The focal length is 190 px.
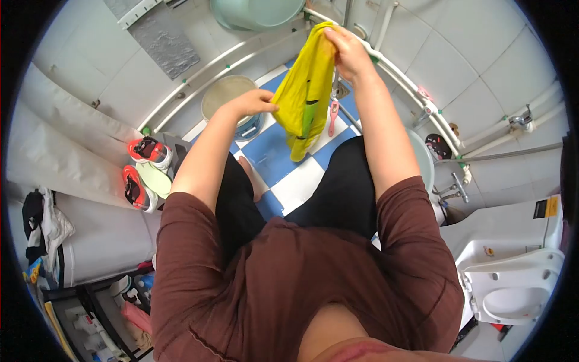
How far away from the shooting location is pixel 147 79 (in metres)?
0.577

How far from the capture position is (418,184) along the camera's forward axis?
0.917ft

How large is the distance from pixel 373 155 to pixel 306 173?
536 millimetres

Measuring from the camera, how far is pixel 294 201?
0.846 m

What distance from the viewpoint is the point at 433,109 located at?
0.497 meters

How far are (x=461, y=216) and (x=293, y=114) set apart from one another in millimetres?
845

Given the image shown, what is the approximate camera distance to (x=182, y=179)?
27.8 centimetres

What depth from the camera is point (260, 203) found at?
0.843m

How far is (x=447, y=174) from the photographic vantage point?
612 mm

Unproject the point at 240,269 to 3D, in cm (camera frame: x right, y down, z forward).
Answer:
(-8.0, 14.6, 26.8)

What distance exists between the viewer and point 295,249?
0.285 m

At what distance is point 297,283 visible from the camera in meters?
0.217

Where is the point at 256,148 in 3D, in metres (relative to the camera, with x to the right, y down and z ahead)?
(-0.174, -0.158, 0.939)

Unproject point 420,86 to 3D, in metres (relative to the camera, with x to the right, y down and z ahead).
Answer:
(0.487, -0.344, 0.505)

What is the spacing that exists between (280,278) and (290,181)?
2.068 feet

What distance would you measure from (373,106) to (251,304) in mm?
357
